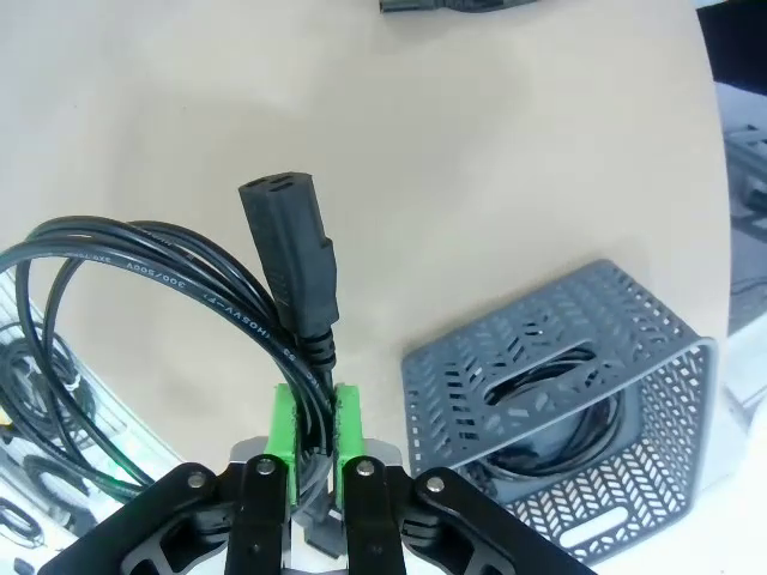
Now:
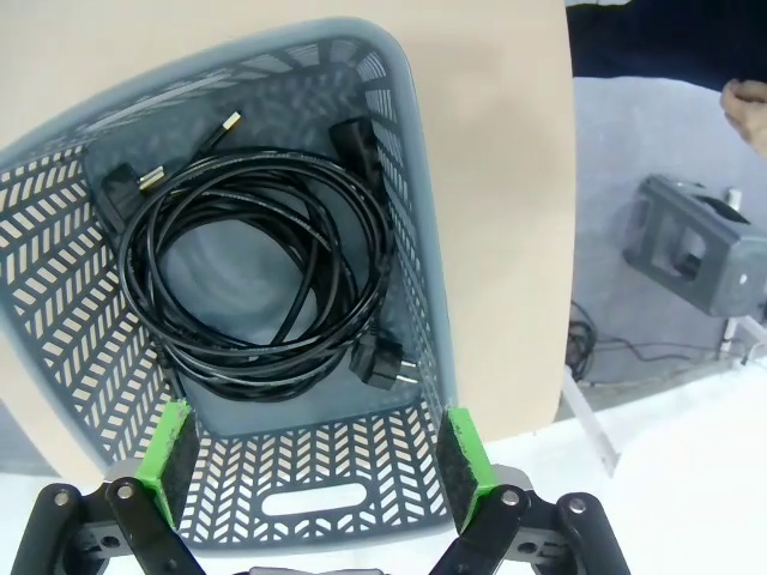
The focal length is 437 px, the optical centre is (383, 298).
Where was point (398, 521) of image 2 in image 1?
[652, 523]
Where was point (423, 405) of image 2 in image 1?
[645, 441]
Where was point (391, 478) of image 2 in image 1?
[639, 497]
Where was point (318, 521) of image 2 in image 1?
[603, 539]
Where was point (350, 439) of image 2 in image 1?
[602, 478]
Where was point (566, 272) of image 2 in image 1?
[723, 333]
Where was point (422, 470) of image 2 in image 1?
[656, 485]
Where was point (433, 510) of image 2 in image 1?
[671, 510]
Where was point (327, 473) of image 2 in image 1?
[596, 506]
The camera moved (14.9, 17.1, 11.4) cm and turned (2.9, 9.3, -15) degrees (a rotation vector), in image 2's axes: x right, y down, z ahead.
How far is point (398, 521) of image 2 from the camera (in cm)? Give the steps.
Match in image 1: (652, 523)
Lens distortion: too large to triangulate
Depth ≈ 28.4 cm
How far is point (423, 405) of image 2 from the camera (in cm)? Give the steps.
Match in image 1: (645, 441)
Lens distortion: too large to triangulate
Depth ≈ 36.3 cm
